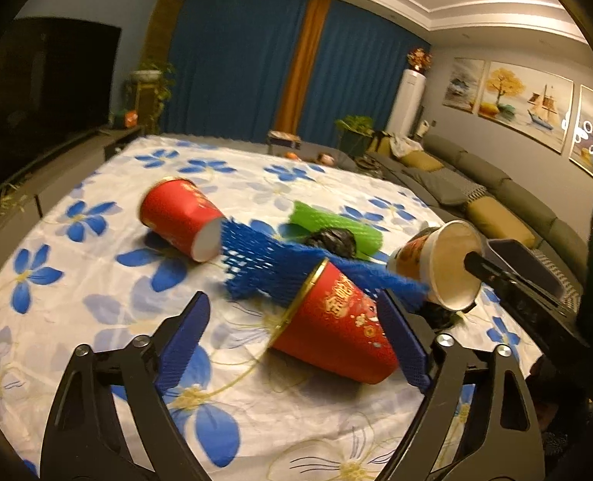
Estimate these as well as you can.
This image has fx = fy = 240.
Give me the depth of the surface at (317, 432).
a: 0.12 m
b: 0.06 m
c: 0.23 m
a
How far back from the lens is the surface at (317, 77)?
a: 1.64 m
b: 0.66 m
c: 1.04 m
d: 2.60 m
d
what depth is the surface at (469, 115) at
a: 1.94 m
b: 0.99 m
a
Is the surface at (360, 305) located more distant from the camera compared to the surface at (192, 44)?
a: Yes
b: No
b
Please report the distance between the lens and the surface at (213, 420).
a: 0.03 m
b: 0.11 m
c: 0.01 m
d: 0.05 m
b
Guess how far the surface at (336, 74) is from the lens.
a: 4.62 m
b: 8.22 m
c: 2.60 m
d: 14.61 m
c
